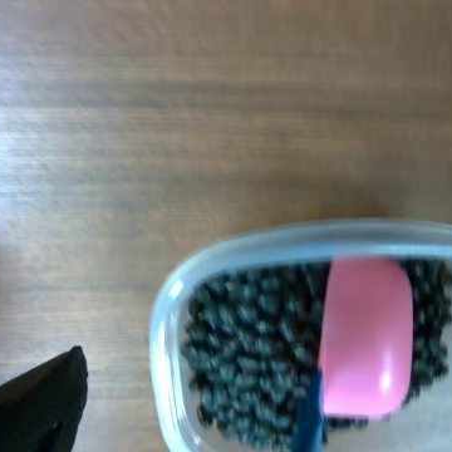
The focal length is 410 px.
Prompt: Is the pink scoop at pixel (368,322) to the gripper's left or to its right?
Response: Right

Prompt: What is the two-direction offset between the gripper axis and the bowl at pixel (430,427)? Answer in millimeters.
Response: 97 millimeters right, 164 millimeters down

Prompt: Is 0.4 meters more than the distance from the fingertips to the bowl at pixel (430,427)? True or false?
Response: True

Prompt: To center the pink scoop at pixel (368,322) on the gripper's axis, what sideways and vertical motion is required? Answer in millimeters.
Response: 35 millimeters right, 36 millimeters down

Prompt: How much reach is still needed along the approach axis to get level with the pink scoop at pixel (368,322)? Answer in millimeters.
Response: 66 millimeters

